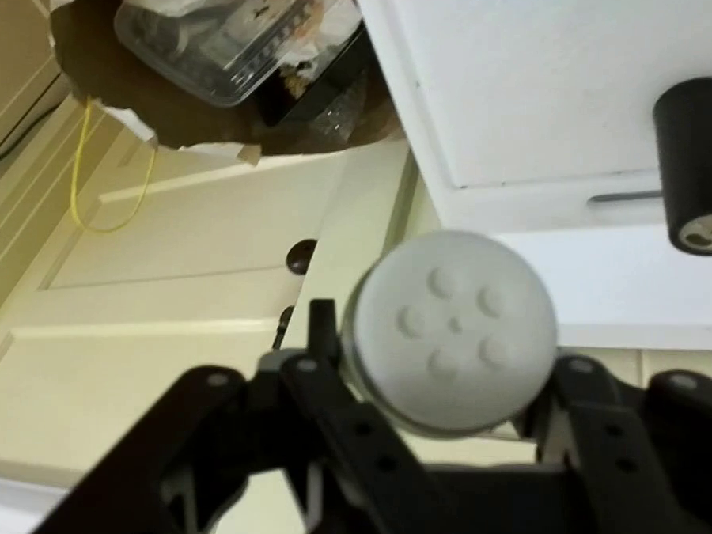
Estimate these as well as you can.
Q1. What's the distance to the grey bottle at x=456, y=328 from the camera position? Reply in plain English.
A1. By my estimate, the grey bottle at x=456, y=328 is 4.8 inches from the camera.

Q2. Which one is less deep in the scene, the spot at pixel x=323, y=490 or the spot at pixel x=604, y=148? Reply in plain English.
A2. In this photo, of the spot at pixel x=323, y=490 and the spot at pixel x=604, y=148, the one closer to the camera is the spot at pixel x=323, y=490.

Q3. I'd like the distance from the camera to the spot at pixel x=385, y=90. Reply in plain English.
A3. The spot at pixel x=385, y=90 sits 25.2 inches from the camera.

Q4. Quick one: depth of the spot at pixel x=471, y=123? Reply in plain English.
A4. Along the camera's viewing axis, the spot at pixel x=471, y=123 is 15.2 inches out.

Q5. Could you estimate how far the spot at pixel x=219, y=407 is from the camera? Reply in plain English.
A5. The depth of the spot at pixel x=219, y=407 is 4.2 inches.

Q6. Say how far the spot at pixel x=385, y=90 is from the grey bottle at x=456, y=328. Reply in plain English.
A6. Taking depth into account, the spot at pixel x=385, y=90 and the grey bottle at x=456, y=328 are 21.9 inches apart.

